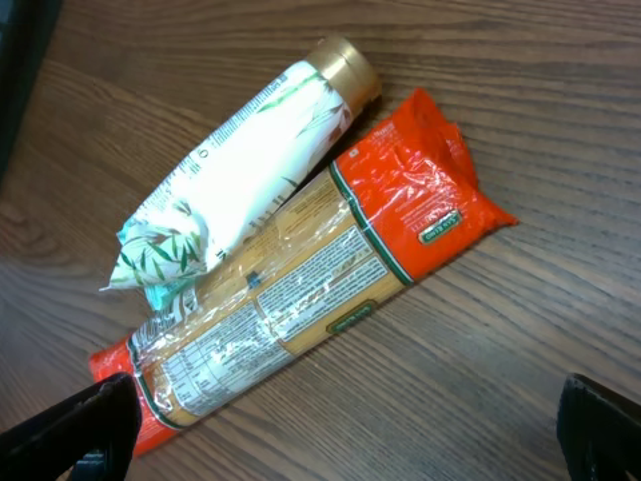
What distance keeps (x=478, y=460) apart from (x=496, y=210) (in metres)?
0.128

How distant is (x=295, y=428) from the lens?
0.882 ft

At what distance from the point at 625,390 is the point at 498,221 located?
9.7cm

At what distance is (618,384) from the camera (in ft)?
0.631

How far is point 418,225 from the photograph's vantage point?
0.737ft

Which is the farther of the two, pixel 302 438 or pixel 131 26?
pixel 131 26

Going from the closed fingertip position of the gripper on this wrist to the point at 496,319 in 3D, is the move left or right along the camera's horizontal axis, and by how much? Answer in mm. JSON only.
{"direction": "right", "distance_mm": 88}

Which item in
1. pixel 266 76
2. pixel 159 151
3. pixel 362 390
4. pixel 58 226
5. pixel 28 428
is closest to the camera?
pixel 28 428

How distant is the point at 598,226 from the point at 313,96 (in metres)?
0.170

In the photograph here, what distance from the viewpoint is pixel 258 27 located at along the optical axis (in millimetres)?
353

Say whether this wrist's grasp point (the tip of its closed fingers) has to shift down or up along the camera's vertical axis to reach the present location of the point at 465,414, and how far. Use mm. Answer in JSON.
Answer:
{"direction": "down", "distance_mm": 57}

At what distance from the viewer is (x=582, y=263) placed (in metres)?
0.209

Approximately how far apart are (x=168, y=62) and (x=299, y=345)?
295 millimetres

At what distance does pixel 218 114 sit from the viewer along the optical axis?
0.356m

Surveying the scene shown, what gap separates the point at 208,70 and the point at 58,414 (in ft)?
1.142

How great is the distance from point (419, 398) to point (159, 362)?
6.48 inches

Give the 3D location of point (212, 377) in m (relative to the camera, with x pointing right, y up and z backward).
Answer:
(-0.065, -0.084, -0.269)

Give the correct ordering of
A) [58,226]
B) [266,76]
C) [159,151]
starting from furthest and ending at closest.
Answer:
[58,226]
[159,151]
[266,76]

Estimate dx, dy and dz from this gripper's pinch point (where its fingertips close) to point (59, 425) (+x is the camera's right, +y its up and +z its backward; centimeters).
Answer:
(-4.8, 0.4, 2.2)

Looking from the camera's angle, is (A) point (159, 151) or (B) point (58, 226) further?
(B) point (58, 226)

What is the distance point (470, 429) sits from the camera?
220 mm

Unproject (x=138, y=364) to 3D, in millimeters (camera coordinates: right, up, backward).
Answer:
(-119, -81, -290)

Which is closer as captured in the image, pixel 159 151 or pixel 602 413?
pixel 602 413

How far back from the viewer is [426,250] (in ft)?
0.742

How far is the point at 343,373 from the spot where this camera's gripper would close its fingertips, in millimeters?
172

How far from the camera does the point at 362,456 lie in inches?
9.65

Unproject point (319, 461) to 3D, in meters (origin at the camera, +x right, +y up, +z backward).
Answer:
(0.000, -0.131, -0.257)
